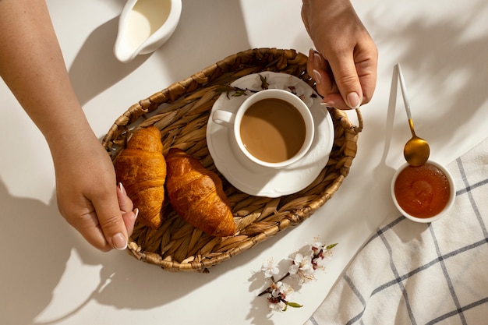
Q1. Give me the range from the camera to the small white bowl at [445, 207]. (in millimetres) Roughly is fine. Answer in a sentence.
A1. The z-distance from the camera to the small white bowl at [445, 207] is 858 mm.

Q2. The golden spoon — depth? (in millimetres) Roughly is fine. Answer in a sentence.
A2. The golden spoon appears at a camera distance of 870 mm.

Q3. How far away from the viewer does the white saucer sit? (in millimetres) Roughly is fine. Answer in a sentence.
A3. In this image, the depth of the white saucer is roughly 849 mm.

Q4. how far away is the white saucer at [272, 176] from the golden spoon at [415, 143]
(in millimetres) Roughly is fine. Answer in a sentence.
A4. The segment joining the golden spoon at [415, 143] and the white saucer at [272, 176] has a length of 184 mm.

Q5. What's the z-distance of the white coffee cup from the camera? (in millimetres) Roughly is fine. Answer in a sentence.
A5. From the look of it, the white coffee cup is 844 mm from the camera.

